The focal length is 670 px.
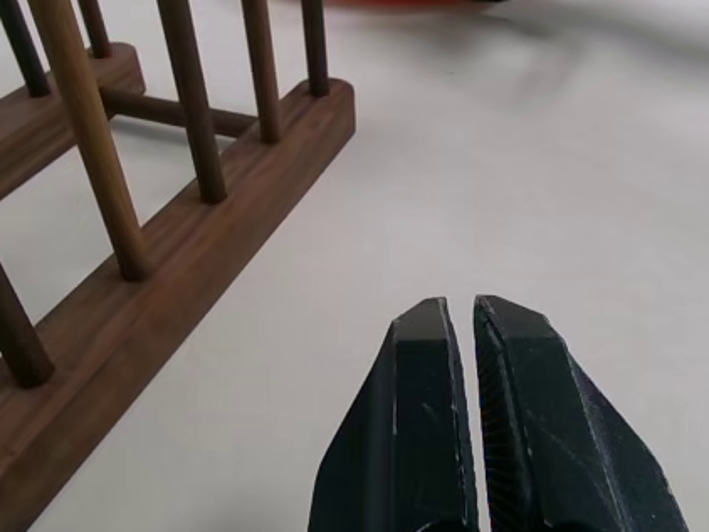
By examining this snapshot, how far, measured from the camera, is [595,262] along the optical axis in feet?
0.663

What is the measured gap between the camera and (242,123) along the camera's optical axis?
248 mm

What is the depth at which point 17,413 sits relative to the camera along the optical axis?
0.145 meters

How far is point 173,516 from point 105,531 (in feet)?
0.046

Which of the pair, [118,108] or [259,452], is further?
[118,108]

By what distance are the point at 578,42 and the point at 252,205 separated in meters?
0.212

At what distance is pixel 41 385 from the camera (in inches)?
5.91

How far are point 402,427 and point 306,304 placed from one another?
12.5cm

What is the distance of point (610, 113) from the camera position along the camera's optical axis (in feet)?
0.898

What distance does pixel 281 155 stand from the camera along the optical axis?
8.74 inches

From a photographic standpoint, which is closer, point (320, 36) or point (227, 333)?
point (227, 333)

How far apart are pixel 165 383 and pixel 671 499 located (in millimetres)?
134

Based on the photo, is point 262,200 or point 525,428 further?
point 262,200

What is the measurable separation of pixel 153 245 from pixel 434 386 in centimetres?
13.2

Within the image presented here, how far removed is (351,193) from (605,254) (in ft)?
0.288

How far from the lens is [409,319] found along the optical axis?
0.086 metres

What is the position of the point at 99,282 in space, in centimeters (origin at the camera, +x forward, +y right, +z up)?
(17.5, -6.5, -0.4)

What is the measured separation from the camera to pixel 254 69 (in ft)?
0.694

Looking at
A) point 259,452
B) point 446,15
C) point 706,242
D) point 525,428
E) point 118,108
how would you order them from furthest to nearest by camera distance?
point 446,15, point 118,108, point 706,242, point 259,452, point 525,428

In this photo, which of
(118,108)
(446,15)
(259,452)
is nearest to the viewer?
(259,452)

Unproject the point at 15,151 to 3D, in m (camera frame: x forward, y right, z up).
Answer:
(0.242, -0.120, 0.041)

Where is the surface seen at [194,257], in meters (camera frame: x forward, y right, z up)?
(0.184, -0.043, 0.002)

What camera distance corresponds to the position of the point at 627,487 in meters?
0.063
